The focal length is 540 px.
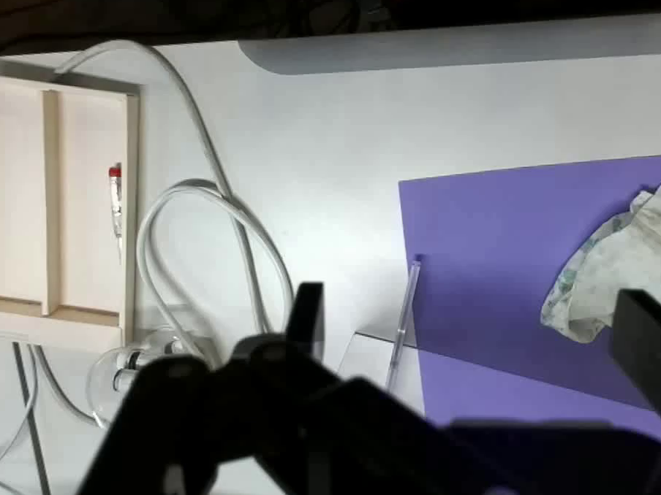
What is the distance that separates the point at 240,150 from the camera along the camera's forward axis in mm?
560

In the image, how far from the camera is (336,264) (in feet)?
1.857

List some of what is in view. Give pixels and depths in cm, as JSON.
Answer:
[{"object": "wooden tray", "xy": [50, 206], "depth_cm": 60.9}]

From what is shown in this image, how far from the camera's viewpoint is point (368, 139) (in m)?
0.527

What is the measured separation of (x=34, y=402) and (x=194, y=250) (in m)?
0.307

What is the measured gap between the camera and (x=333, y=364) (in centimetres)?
59.6

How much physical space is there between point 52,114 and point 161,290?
8.56 inches

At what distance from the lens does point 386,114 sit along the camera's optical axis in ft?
1.695

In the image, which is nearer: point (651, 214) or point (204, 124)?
point (651, 214)

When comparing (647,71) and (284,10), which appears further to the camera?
(284,10)

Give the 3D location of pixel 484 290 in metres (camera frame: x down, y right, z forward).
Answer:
(0.043, 0.157, 0.535)

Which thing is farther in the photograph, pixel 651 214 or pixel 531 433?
pixel 651 214

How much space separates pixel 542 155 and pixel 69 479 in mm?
697

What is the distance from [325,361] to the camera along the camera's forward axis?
59.7cm

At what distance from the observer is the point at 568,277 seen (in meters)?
0.494

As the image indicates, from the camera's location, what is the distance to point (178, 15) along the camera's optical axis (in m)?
1.313

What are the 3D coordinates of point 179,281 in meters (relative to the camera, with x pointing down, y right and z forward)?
(0.038, -0.167, 0.613)
